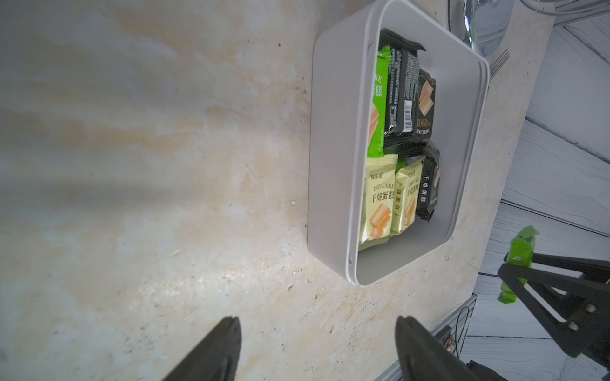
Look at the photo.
Determine whether the storage box @ <333, 148> is positioned to the right of the gripper in the frame.
Answer:
yep
How much reach is still needed along the approach axis to get level with the storage box @ <333, 148>?
Answer:
90 mm
